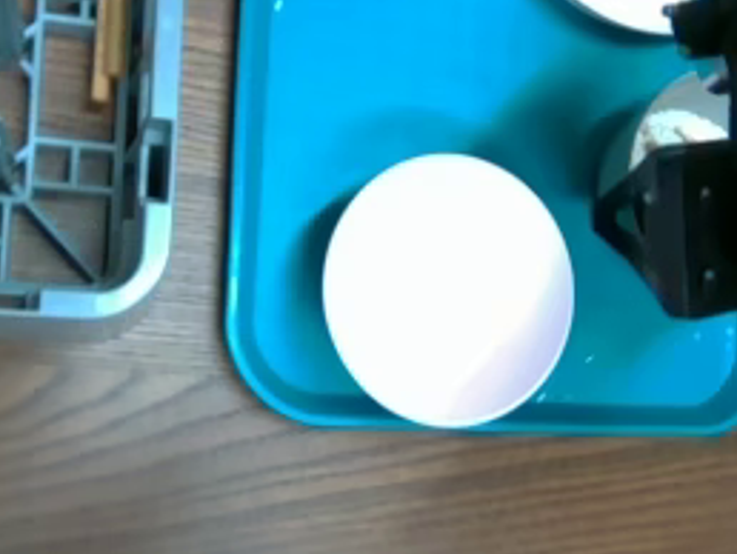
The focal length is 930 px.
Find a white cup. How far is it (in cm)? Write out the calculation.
Position in the image: (447, 264)
Opposite edges: (448, 155), (448, 426)
Size in the image = 426 - 155 = 271 px
Real size ~ 12.1 cm
Depth = focal length * real size / size in the image = 930 * 12.1 / 271 = 41.5 cm
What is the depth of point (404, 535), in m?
0.451
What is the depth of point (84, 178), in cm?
39.6
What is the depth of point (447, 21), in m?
0.468
